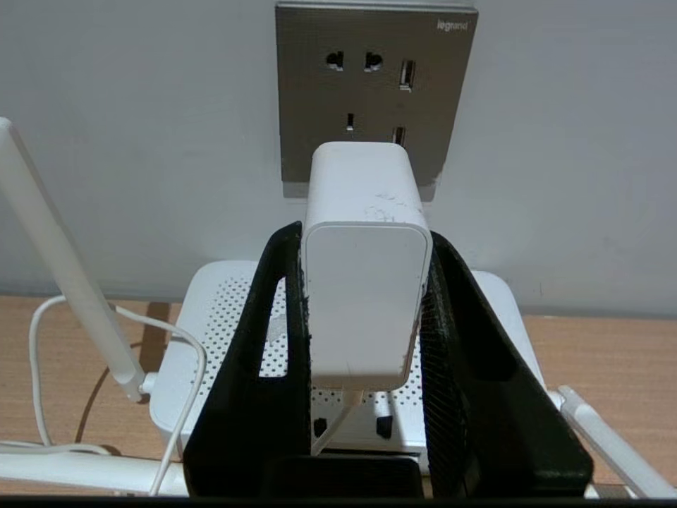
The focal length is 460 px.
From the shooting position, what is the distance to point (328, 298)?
108 mm

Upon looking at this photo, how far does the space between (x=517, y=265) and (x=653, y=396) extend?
0.11 meters

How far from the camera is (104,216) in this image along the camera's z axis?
0.899 ft

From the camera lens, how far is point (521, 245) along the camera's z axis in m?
0.28

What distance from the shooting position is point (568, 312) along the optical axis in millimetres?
327

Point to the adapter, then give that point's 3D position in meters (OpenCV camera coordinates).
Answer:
(364, 282), at (0.006, 0.007, 0.107)

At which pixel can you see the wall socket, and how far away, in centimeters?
[371, 77], 21.0 centimeters

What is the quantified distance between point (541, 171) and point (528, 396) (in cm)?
20.3

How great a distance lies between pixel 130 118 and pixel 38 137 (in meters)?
0.06

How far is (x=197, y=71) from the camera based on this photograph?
21.7 centimetres

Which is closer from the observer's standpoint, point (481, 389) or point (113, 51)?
point (481, 389)

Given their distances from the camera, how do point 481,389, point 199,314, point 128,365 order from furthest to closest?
point 199,314
point 128,365
point 481,389

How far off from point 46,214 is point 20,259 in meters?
0.19

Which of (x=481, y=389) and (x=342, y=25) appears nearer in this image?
(x=481, y=389)

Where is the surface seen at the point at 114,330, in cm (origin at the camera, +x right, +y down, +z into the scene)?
(-10.2, 3.5, 20.3)

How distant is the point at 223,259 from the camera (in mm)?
297

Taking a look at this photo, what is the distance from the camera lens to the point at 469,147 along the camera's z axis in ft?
0.79

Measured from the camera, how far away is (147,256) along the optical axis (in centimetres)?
29.5

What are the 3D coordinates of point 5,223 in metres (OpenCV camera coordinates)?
(-0.209, -0.019, 0.278)
